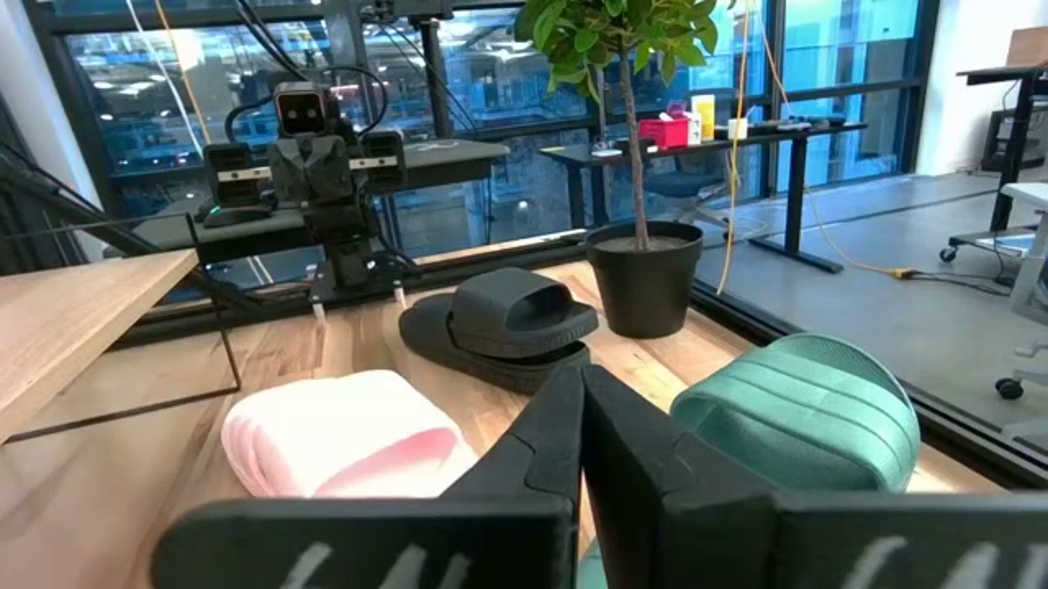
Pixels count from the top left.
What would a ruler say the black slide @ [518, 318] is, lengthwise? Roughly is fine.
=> 13 cm
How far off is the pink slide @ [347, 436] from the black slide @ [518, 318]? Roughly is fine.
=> 20 cm
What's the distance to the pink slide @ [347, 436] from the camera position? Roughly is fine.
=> 28 cm
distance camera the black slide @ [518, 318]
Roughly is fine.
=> 46 cm
